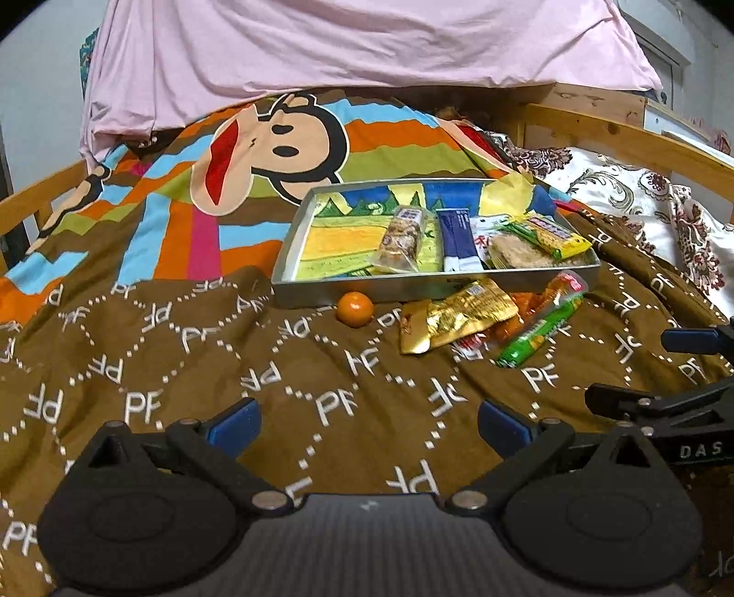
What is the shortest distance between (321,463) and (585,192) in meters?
0.541

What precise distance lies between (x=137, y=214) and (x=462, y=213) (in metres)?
0.441

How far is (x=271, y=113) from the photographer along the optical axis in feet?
1.898

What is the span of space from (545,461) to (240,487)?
0.071m

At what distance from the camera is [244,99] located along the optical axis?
0.614 metres

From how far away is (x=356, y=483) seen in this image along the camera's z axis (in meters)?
0.165

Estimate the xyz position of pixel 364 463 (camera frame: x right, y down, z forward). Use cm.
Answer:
(-0.3, 8.1, 17.8)

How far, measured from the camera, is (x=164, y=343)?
0.244m

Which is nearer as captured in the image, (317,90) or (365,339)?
(365,339)

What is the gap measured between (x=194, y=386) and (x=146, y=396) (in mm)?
43

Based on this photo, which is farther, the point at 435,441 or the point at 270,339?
the point at 270,339

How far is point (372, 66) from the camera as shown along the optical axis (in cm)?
60.5

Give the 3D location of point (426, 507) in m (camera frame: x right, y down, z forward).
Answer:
(0.011, 0.036, 0.058)

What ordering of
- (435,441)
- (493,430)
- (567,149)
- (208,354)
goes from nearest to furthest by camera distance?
(493,430) < (435,441) < (208,354) < (567,149)

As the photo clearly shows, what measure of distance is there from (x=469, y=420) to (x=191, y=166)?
0.515 metres

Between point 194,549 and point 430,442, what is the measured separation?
0.184 metres

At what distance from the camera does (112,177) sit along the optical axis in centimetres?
54.7

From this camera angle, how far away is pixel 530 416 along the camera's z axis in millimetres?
213

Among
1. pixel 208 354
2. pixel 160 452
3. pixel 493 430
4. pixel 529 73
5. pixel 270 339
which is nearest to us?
pixel 160 452

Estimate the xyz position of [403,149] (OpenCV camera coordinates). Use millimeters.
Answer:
(59, -302, 554)

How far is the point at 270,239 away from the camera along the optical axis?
427mm

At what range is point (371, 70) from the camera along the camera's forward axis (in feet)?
1.993

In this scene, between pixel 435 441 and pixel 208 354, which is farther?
pixel 208 354
